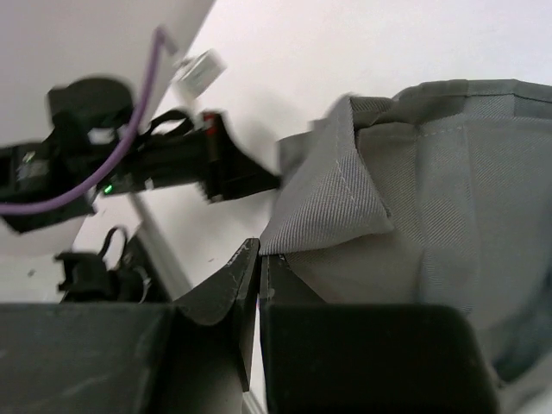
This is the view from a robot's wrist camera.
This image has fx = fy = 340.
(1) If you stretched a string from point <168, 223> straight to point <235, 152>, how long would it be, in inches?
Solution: Approximately 10.4 inches.
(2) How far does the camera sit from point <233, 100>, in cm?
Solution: Estimated at 54.0 centimeters.
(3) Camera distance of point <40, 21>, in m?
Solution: I'd say 0.544 meters.
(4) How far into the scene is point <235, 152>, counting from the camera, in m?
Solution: Around 0.396 meters.
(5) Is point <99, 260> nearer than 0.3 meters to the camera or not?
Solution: no
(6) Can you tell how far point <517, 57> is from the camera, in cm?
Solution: The depth is 29.9 centimeters.
